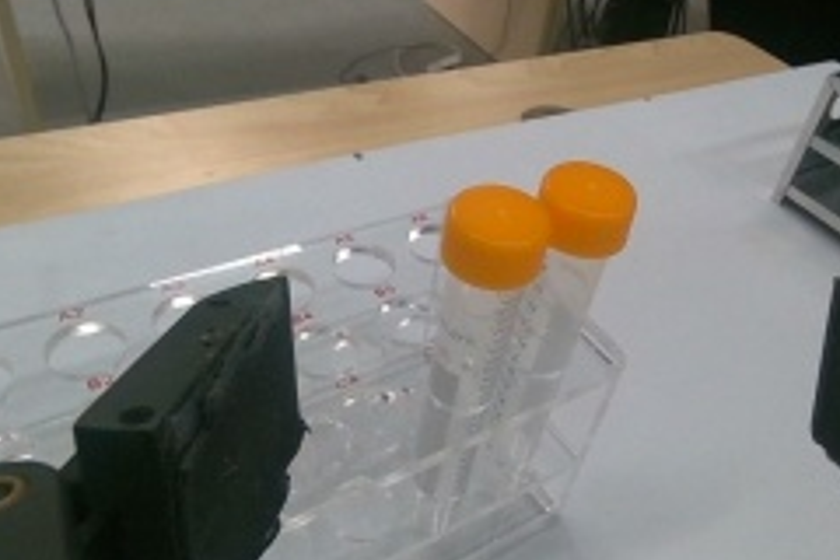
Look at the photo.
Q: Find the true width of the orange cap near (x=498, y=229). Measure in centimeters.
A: 2.0 centimeters.
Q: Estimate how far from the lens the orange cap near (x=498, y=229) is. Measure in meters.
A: 0.145 meters.
